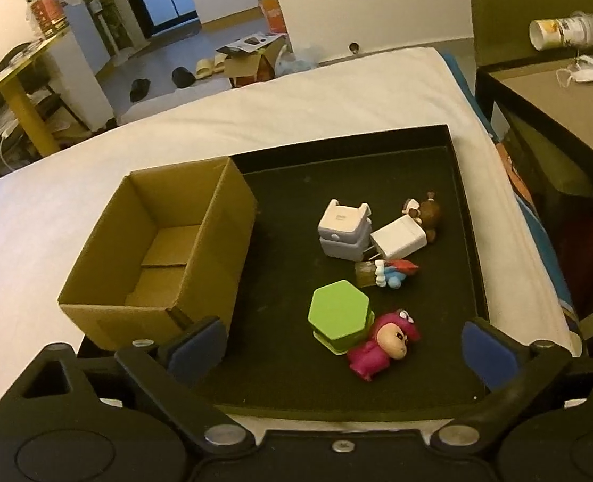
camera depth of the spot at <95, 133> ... 1740 mm
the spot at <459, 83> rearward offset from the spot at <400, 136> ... 81 mm
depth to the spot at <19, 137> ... 1289 mm
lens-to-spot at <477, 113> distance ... 496 mm
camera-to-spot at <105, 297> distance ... 374 mm
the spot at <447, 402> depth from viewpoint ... 268 mm
